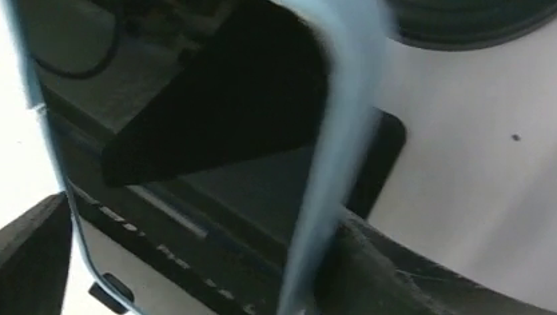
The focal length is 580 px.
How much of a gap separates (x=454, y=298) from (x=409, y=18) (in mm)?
172

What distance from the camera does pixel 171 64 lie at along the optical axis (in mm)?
95

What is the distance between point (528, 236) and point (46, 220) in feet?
0.60

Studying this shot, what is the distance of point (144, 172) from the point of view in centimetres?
12.1

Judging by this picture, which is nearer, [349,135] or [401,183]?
[349,135]

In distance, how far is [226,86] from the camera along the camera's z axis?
0.09 m

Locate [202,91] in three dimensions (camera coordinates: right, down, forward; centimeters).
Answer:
(-1.3, -1.1, 9.6)

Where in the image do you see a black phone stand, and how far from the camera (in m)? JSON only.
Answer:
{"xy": [377, 155], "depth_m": 0.243}

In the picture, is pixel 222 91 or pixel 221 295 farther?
pixel 221 295

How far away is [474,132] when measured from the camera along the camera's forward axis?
0.785ft

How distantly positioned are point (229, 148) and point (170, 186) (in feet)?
0.08

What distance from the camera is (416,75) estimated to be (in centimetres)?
24.5

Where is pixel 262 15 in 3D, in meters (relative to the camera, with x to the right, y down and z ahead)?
(-0.002, -0.019, 0.078)

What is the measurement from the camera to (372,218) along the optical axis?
24.4cm

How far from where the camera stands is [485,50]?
0.789 ft

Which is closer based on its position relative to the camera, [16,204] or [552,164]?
[552,164]

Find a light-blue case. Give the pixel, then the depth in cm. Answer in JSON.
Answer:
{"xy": [164, 86], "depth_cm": 10.0}

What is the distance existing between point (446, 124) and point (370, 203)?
0.04m

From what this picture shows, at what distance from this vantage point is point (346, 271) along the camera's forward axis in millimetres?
113
